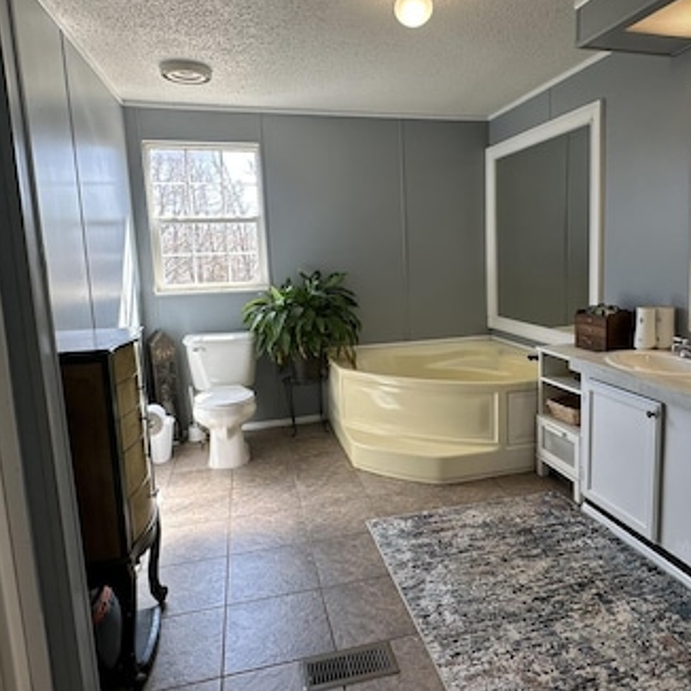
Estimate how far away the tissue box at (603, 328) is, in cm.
287.5
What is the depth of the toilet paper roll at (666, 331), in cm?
273.0
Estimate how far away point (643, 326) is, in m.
2.740
